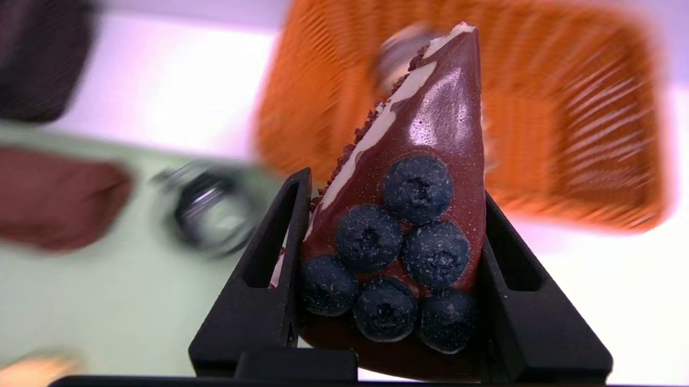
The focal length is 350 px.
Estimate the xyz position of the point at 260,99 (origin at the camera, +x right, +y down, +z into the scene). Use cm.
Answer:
(-6.2, -6.9, 25.2)

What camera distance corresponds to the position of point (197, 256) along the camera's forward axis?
0.306m

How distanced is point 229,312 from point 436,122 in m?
0.068

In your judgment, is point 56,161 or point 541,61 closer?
point 56,161

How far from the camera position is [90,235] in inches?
11.49

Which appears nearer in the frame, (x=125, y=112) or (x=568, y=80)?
(x=568, y=80)

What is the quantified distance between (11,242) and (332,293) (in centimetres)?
30.8

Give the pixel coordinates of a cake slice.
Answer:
(409, 215)

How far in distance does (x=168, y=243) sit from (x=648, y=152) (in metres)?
0.387

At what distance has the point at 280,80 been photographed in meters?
0.271

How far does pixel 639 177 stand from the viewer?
247 millimetres

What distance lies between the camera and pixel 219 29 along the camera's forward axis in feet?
1.310

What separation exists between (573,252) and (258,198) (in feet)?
0.949

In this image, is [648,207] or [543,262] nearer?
[648,207]

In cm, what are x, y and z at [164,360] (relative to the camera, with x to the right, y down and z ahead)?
(-14.6, 13.2, 27.8)

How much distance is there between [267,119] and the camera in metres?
0.255

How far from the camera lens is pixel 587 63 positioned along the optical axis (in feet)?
1.014

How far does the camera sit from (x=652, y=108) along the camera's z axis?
25.5 cm
